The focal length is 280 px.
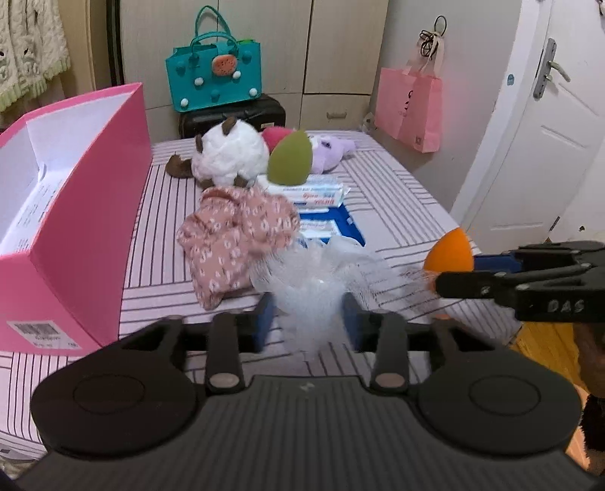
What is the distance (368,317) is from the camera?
0.368 feet

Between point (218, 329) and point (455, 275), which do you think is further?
point (455, 275)

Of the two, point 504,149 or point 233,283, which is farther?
point 504,149

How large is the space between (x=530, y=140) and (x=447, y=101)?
1.122ft

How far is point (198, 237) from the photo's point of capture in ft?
0.621

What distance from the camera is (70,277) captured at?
11.4 centimetres

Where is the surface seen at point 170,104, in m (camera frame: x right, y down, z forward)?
(-0.506, -0.483, 0.895)

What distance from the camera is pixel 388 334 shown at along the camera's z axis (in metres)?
0.088

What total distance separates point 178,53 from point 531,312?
98.8 centimetres

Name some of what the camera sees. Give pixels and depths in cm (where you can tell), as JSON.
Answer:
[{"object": "teal bag", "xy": [214, 76], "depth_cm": 74.4}, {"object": "open pink box", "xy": [76, 212], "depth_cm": 12.7}, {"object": "white door", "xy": [529, 132], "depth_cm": 68.3}, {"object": "pink floral cloth", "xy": [235, 234], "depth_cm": 18.0}, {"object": "green egg sponge", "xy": [290, 159], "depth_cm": 25.6}, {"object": "white mesh bath puff", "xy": [314, 280]}]

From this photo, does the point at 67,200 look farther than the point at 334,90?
No

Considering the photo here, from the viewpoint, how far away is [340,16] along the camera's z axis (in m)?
0.873

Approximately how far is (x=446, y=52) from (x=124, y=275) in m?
1.035

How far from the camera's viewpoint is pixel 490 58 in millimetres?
562

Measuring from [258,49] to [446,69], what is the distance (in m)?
0.620

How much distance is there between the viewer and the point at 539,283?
0.111 metres

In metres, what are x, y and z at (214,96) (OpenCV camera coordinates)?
(-0.291, -0.437, 0.794)

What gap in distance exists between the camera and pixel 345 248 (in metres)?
0.154
